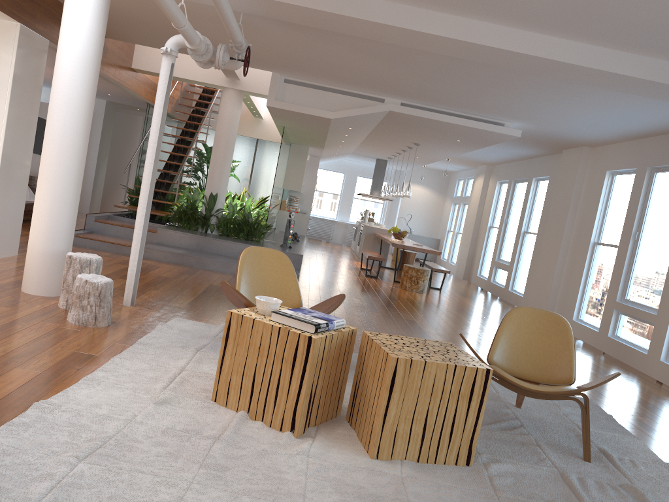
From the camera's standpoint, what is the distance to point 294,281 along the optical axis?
4.51 m

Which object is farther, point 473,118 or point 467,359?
point 473,118

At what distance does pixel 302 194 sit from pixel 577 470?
1234 cm

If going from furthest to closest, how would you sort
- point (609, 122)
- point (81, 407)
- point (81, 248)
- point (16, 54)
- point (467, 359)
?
point (81, 248) > point (609, 122) > point (16, 54) > point (467, 359) > point (81, 407)

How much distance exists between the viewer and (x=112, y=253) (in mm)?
7529

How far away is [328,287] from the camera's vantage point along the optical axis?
8226 millimetres

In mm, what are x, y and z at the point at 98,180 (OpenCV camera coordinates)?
(-4938, -1482, 12113)

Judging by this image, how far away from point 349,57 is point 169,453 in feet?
15.4

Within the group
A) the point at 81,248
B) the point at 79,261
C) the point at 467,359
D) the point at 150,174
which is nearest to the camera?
the point at 467,359

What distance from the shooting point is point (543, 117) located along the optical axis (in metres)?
7.14

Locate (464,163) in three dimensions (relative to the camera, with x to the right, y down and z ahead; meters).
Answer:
(3.10, -2.09, 13.80)

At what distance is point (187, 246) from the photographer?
8.24 meters

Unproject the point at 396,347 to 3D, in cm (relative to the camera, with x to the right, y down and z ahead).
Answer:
(32, 49, 297)

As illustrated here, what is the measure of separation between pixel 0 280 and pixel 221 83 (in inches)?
188

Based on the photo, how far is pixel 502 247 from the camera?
11797 millimetres

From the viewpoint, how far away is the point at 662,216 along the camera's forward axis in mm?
6686

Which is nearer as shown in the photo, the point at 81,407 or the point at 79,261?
the point at 81,407

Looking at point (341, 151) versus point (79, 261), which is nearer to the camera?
point (79, 261)

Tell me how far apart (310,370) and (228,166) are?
6.47 meters

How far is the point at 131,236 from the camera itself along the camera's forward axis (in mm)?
8190

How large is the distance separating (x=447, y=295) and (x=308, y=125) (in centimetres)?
371

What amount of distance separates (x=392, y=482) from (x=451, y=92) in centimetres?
519

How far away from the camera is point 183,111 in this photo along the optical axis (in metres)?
12.1
